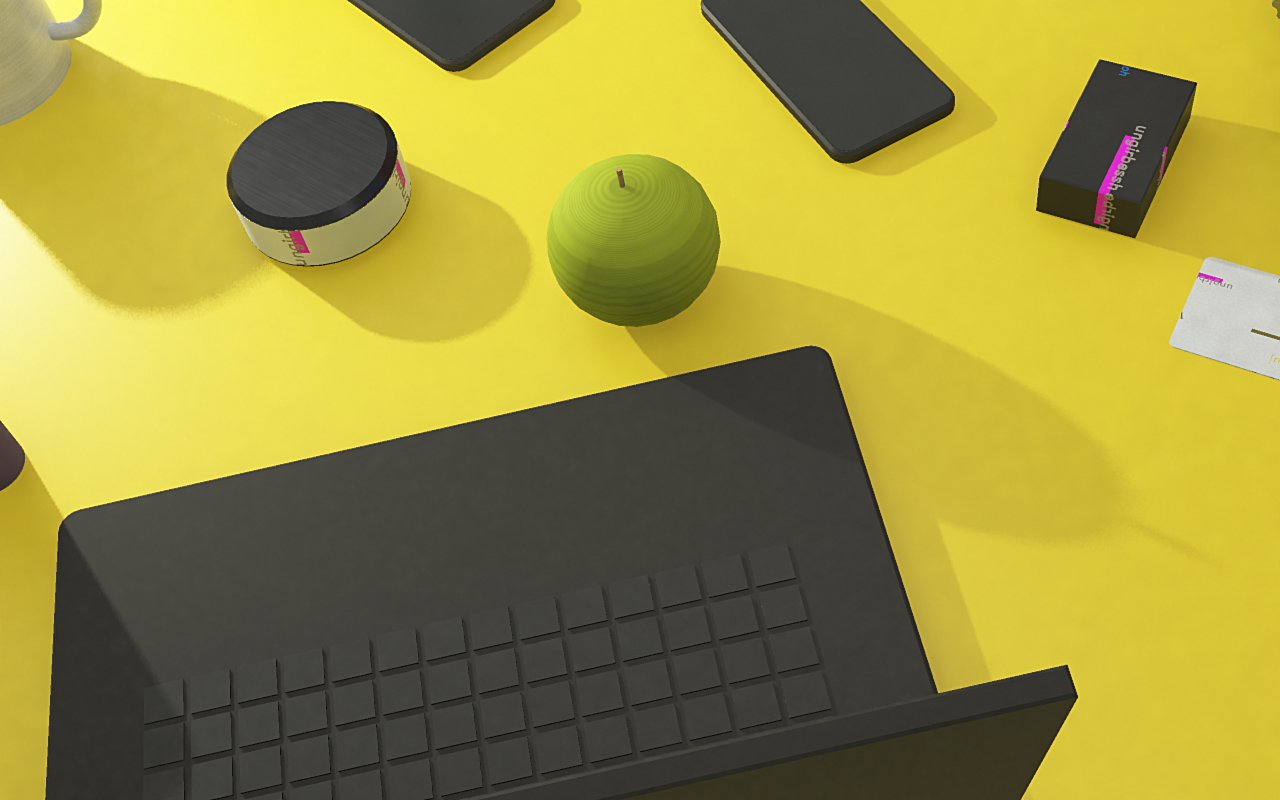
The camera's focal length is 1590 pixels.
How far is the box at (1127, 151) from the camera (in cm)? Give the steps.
True size ≈ 5.0 cm
Opposite edges: (1066, 123), (1166, 169)
Size in pixels = √((1166 - 1066)² + (169 - 123)²) = 110 px
Depth = focal length · true size / size in pixels = 1590 · 5.0 / 110 = 72.3 cm
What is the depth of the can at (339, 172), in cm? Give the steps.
True size ≈ 8.2 cm
Opposite edges: (242, 221), (397, 144)
Size in pixels = √((397 - 242)² + (221 - 144)²) = 173 px
Depth = focal length · true size / size in pixels = 1590 · 8.2 / 173 = 75.4 cm
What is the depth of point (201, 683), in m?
0.63
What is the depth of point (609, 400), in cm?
68.9
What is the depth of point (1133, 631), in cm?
60.8
